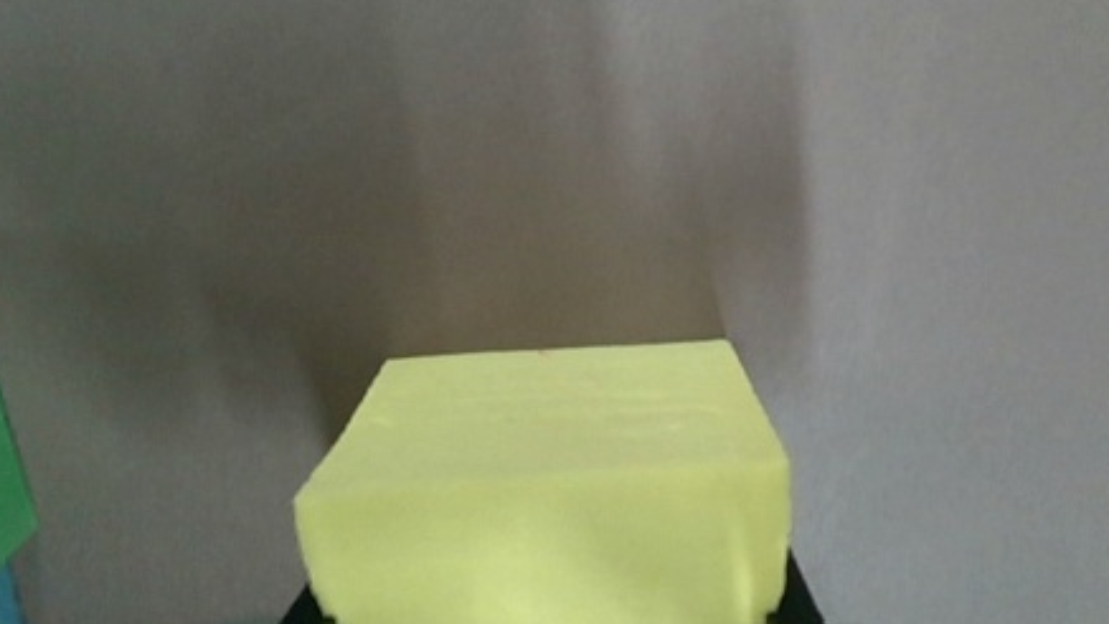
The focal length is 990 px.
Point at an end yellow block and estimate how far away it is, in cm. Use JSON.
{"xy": [544, 536], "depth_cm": 12.7}
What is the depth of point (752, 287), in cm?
17.6
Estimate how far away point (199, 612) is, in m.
0.181
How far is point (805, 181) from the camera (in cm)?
17.2
